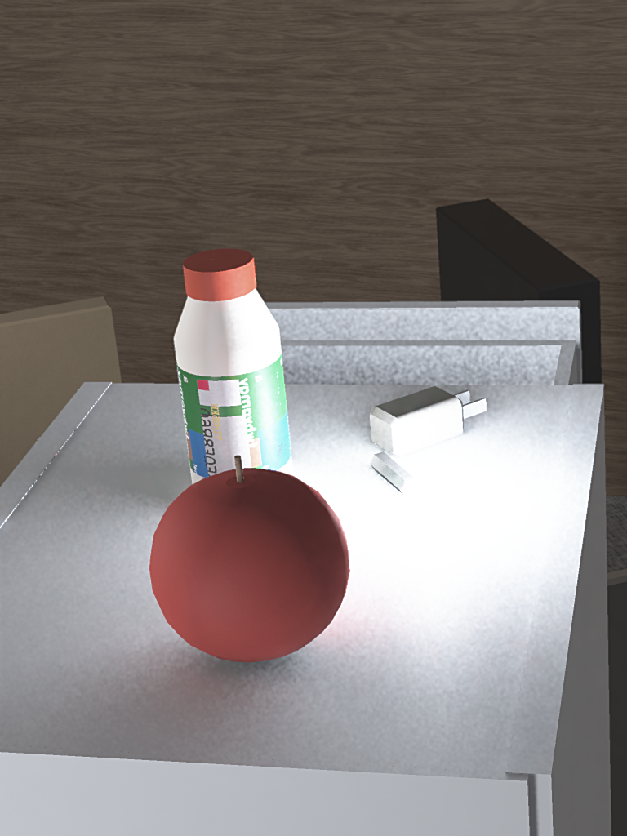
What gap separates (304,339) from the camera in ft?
3.39

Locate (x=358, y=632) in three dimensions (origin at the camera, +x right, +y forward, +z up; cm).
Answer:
(1.7, 65.5, -8.2)

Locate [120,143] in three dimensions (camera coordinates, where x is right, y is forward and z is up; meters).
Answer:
(-0.462, 4.118, 0.657)

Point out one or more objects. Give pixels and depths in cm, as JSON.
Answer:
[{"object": "plug", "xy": [421, 420], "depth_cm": 78.7}, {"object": "bottle", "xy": [230, 368], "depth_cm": 72.7}]

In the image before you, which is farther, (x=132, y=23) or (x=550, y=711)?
(x=132, y=23)

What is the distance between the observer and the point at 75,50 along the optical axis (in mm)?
4059

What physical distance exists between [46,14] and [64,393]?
163.1 cm

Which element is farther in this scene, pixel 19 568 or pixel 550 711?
pixel 19 568

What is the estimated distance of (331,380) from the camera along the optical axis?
103.3 cm

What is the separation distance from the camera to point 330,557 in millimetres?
619

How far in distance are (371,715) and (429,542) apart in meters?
0.13

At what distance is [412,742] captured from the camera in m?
0.59

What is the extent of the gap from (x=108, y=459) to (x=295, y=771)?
272 millimetres

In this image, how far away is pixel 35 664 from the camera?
2.145 ft

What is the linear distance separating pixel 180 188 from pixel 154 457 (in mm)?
3350

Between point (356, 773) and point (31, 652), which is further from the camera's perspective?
point (31, 652)

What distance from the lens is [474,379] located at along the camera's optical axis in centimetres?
101.3

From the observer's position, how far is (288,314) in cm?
102.9
